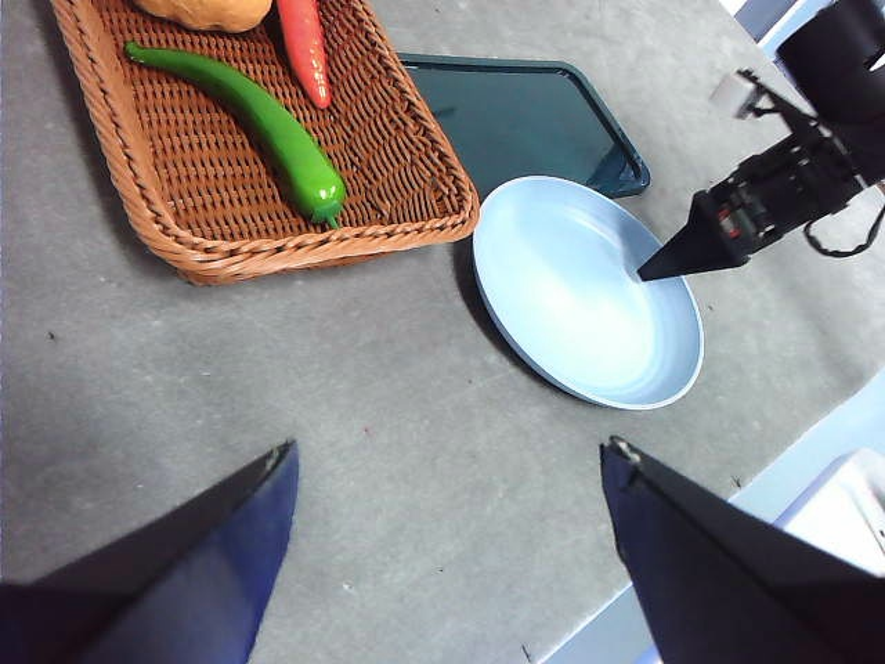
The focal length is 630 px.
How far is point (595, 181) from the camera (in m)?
0.562
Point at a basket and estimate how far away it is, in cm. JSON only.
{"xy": [416, 166], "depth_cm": 40.2}
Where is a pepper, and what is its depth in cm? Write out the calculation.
Position in the image: (246, 116)
Opposite edges: (170, 48), (342, 203)
Span in pixels = √((342 - 170)² + (203 - 48)²) = 232 px
Physical span ≈ 14.2 cm
Depth = focal length · physical span / span in pixels = 630 · 14.2 / 232 = 38.6 cm
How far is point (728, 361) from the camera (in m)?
0.523
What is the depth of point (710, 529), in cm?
9.1
